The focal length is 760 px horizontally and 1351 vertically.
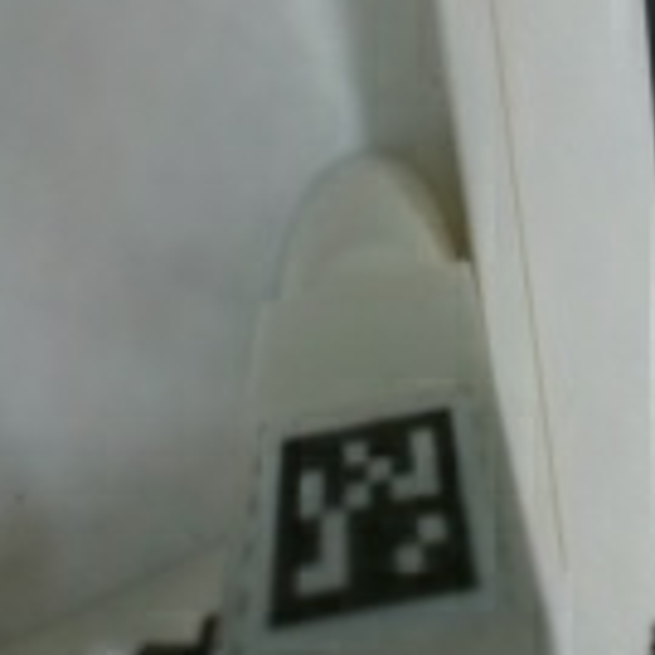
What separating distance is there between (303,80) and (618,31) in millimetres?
54

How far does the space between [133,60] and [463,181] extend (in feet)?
0.196

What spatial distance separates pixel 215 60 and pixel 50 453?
0.055 m

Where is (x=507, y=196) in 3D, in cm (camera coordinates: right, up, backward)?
(2.7, 1.1, -11.3)

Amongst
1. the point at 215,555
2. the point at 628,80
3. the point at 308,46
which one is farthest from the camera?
the point at 215,555

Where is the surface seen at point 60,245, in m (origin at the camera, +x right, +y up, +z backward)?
(-0.048, 0.008, -0.143)

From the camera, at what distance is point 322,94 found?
136mm

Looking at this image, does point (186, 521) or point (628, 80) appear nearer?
point (628, 80)

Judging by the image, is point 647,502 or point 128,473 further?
point 128,473

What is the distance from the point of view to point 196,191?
14.1cm

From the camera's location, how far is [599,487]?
4.92 inches

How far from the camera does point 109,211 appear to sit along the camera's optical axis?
0.465 feet

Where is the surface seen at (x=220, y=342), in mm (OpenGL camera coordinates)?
(-20, -2, -147)

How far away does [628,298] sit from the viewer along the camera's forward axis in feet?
0.383

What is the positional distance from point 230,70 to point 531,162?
0.178 ft

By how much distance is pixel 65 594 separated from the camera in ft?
0.525

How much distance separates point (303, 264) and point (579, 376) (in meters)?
0.046

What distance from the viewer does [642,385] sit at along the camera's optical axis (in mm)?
120

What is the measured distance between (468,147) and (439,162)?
1.04 inches

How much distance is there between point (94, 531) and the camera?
0.157 meters

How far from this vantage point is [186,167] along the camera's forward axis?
0.140 metres

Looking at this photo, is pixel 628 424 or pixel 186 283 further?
pixel 186 283

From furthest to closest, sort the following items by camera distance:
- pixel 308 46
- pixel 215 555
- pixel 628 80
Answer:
pixel 215 555 > pixel 308 46 > pixel 628 80
